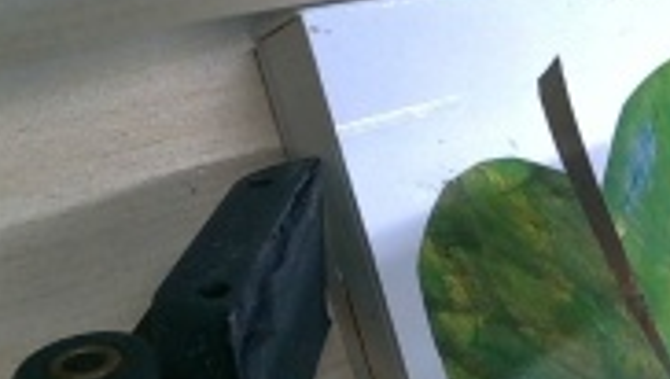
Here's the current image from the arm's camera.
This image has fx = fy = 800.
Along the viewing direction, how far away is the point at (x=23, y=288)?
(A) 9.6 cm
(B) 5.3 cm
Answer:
A
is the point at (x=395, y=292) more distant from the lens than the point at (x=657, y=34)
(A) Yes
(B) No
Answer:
B
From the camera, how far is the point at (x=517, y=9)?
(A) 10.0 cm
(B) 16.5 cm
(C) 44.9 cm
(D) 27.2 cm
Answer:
A
